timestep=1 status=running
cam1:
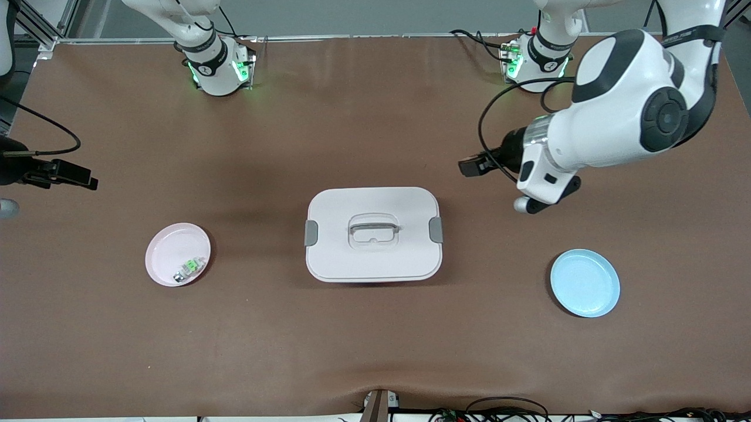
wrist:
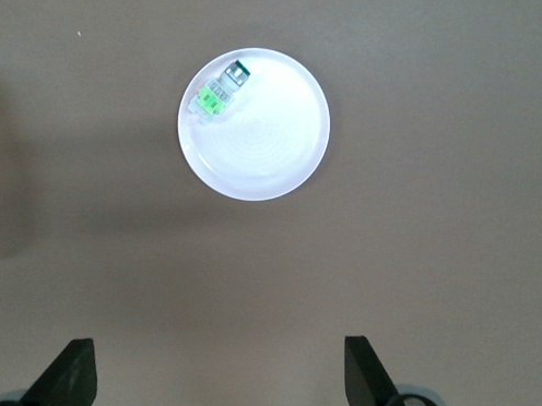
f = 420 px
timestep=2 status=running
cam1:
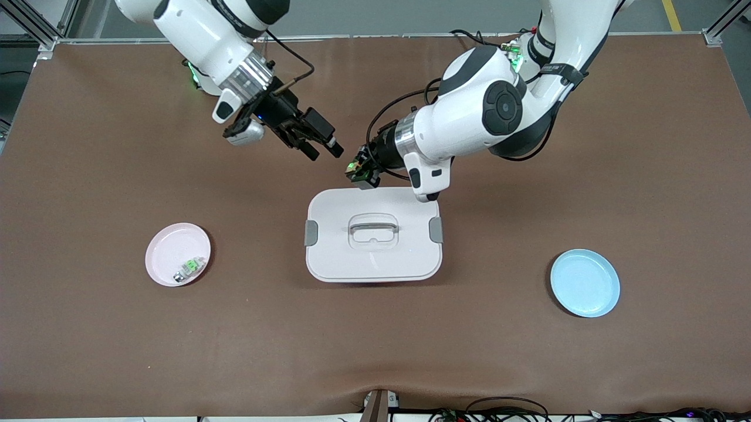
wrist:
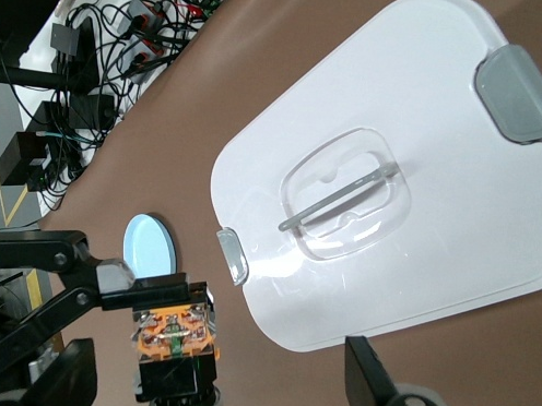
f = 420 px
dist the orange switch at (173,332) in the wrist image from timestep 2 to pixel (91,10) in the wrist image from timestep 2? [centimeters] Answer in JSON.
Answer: {"estimate_cm": 102.1}
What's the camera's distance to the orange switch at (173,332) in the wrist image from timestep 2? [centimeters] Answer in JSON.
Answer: {"estimate_cm": 23.8}
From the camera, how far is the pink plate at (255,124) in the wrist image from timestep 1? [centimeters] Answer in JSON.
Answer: {"estimate_cm": 52.5}
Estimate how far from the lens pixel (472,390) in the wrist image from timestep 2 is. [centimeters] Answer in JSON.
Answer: {"estimate_cm": 46.3}
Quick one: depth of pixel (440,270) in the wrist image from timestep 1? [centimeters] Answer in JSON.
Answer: {"estimate_cm": 58.1}
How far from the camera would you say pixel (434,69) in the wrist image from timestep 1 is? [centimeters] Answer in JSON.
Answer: {"estimate_cm": 50.9}
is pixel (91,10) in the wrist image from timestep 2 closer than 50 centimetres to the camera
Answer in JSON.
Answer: {"estimate": false}
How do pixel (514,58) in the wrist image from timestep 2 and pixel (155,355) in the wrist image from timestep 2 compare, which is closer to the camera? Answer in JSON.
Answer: {"estimate": "pixel (155,355) in the wrist image from timestep 2"}
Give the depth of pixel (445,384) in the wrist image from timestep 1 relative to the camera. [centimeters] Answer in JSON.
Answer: {"estimate_cm": 63.1}
